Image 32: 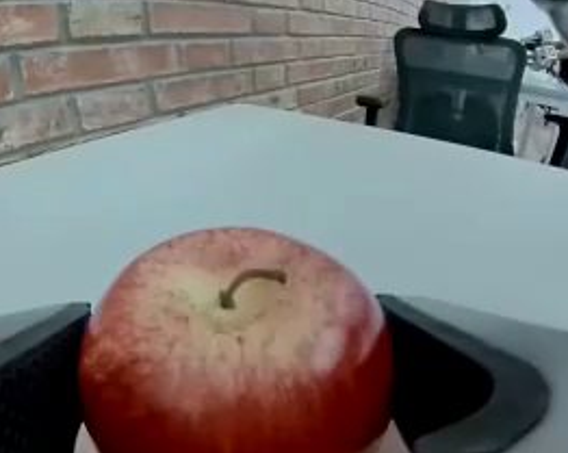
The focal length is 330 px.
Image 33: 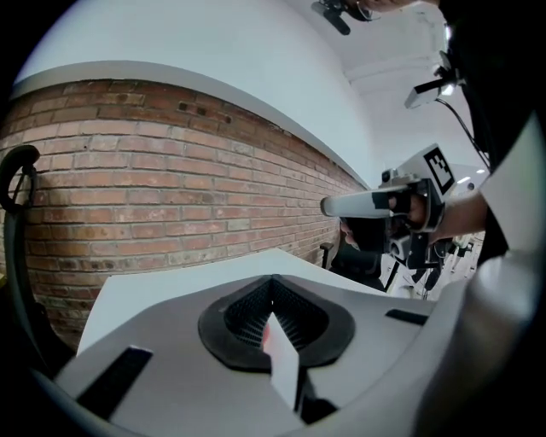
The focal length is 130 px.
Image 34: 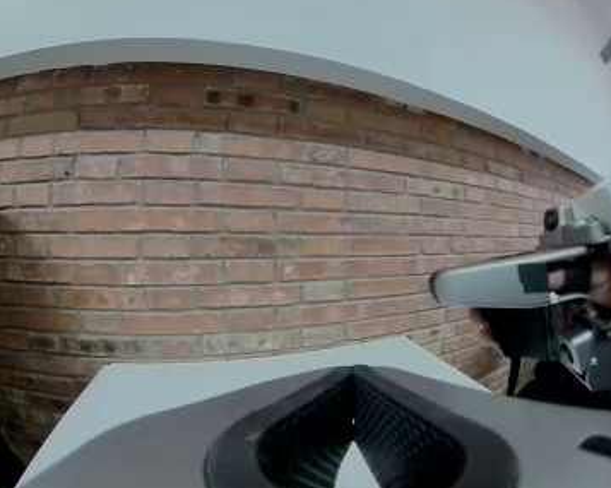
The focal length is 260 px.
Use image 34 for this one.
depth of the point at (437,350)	73.7 centimetres
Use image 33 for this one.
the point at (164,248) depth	36.7 centimetres
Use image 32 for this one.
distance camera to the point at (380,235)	23.4 centimetres
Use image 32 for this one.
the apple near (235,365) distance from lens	6.6 centimetres
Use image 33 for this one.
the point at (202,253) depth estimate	46.5 centimetres
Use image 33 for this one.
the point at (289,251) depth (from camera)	83.4 centimetres
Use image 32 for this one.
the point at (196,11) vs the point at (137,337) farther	the point at (196,11)
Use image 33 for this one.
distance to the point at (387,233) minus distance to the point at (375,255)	-82.6 centimetres
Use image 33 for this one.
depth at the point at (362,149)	139.4 centimetres
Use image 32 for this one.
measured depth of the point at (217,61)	49.2 centimetres
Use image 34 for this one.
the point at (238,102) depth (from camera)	56.0 centimetres
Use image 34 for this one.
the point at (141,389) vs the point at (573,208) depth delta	30.4 centimetres
